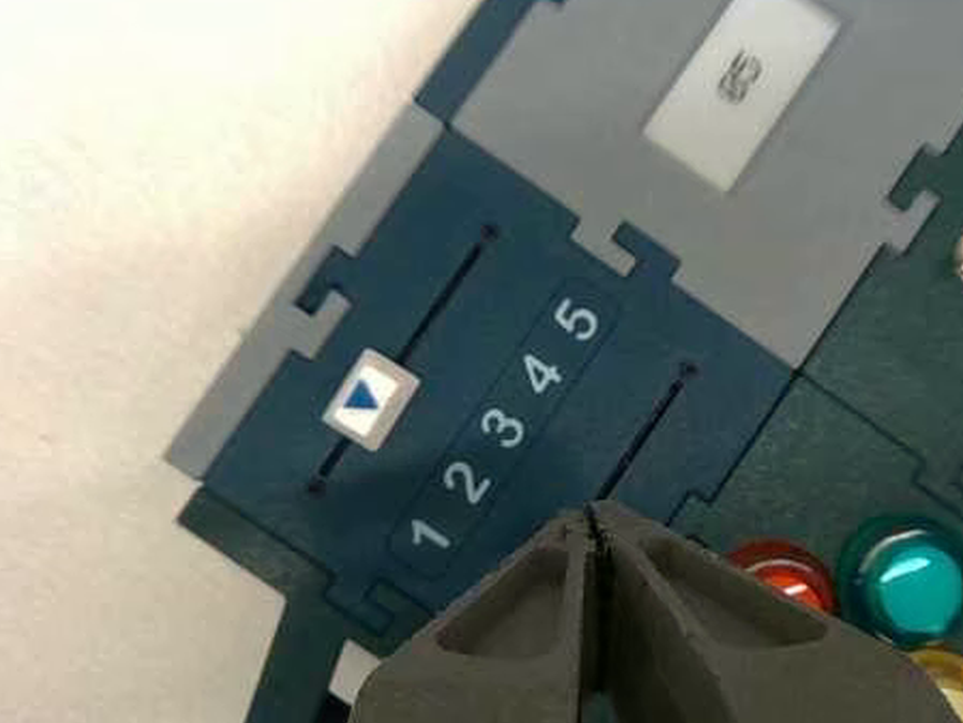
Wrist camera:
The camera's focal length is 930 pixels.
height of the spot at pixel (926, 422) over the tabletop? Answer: 0.0 centimeters
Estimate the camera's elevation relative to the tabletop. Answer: 21.7 centimeters
